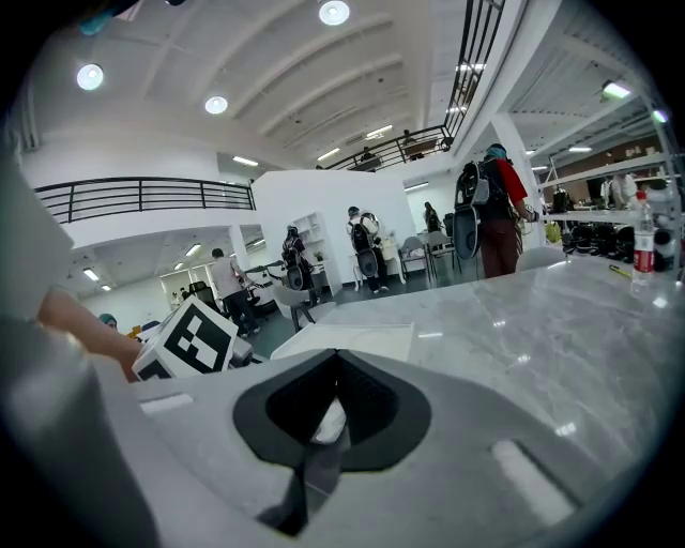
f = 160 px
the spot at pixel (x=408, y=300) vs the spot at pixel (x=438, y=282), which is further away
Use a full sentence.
Measured from the camera, the farther of the spot at pixel (x=408, y=300) and the spot at pixel (x=438, y=282) is the spot at pixel (x=438, y=282).
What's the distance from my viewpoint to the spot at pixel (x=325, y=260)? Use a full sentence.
The estimated depth of the spot at pixel (x=325, y=260) from the camera is 11.4 feet.
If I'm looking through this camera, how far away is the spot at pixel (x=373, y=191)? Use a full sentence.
In camera coordinates, the spot at pixel (x=373, y=191) has a depth of 10.0 feet.
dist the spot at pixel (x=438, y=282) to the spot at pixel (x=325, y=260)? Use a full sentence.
As the crow flies, the spot at pixel (x=438, y=282) to the spot at pixel (x=325, y=260) is 7.3 feet.
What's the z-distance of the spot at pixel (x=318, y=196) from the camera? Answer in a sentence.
The camera's distance to the spot at pixel (x=318, y=196) comes out to 11.5 feet.
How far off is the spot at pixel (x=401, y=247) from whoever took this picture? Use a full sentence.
The estimated depth of the spot at pixel (x=401, y=247) from the camera is 9.8 feet.
